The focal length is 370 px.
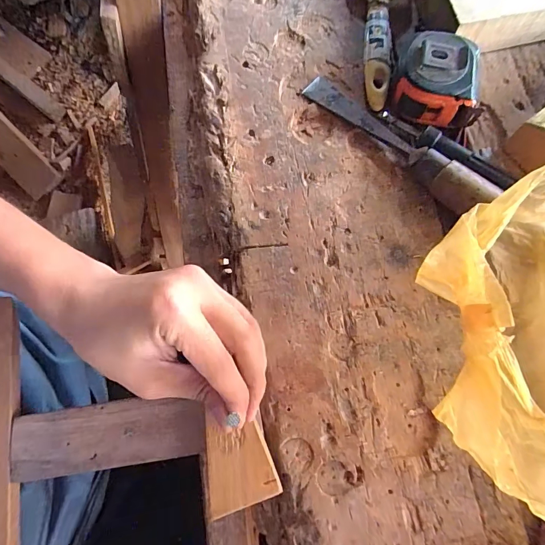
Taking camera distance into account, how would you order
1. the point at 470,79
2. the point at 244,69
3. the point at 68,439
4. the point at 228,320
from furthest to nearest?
the point at 244,69 → the point at 470,79 → the point at 68,439 → the point at 228,320

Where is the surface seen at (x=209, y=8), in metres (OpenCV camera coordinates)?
(-0.056, -0.236, 0.331)

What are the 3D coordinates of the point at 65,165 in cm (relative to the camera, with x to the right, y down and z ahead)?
(-59.1, -30.6, 105.9)

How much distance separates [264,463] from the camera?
0.220m

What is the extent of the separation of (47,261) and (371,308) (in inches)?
8.62

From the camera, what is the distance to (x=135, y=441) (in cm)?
23.5

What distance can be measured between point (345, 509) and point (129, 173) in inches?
30.11

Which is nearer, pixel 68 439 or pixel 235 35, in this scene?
pixel 68 439

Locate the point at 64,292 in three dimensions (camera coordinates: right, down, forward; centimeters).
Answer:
(-12.3, 1.2, 21.9)

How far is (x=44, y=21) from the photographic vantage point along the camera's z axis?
1134 mm

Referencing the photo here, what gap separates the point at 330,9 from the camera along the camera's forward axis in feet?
1.098

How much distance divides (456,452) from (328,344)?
0.354ft

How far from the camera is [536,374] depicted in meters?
0.221

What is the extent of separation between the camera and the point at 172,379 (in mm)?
208

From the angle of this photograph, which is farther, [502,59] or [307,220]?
[502,59]

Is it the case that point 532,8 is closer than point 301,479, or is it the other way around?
point 301,479

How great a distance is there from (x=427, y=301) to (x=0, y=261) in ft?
0.948

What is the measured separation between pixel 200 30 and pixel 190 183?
13.8 centimetres

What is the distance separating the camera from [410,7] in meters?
0.325

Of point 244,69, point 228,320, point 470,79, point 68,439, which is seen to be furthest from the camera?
point 244,69

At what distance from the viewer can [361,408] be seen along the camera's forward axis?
0.249 metres

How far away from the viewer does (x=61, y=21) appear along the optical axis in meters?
1.143

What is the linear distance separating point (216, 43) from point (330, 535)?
15.03 inches
